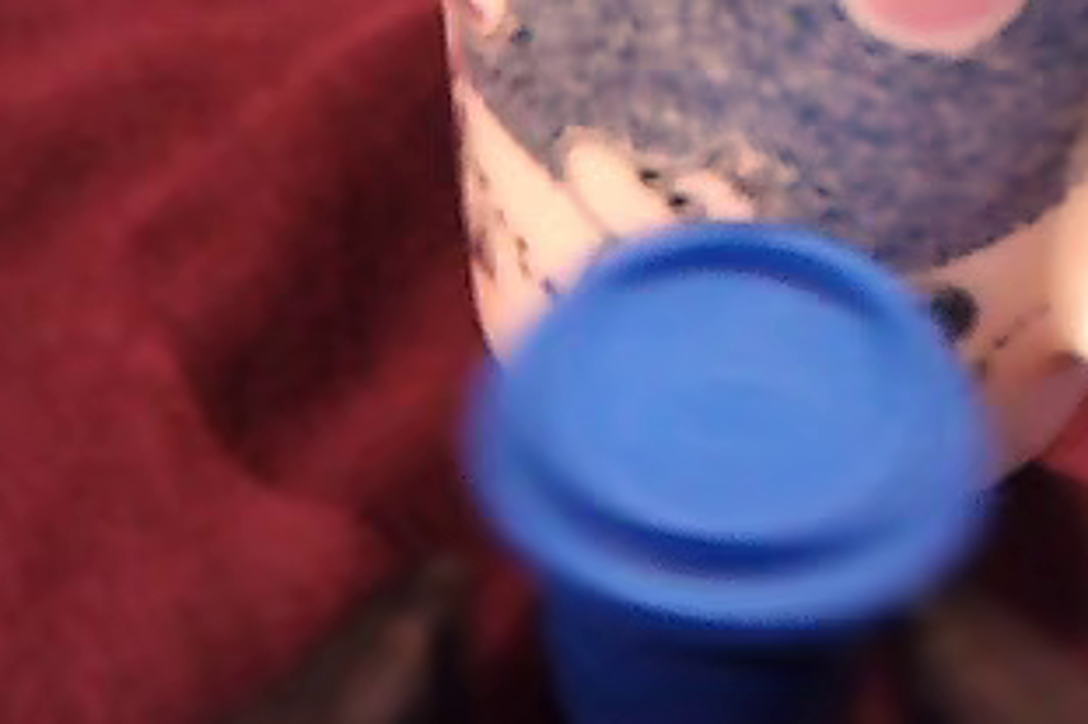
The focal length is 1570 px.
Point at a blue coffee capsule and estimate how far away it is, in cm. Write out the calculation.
Position in the image: (729, 449)
Endpoints: (545, 590), (982, 420)
Size in pixels = √((982 − 545)² + (590 − 420)²) = 469 px
Physical size ≈ 3.3 cm
Distance from the camera = focal length × physical size / size in pixels = 1570 × 3.3 / 469 = 11.0 cm
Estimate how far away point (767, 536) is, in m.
0.102
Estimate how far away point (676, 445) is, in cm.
10.7
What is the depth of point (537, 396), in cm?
11.2
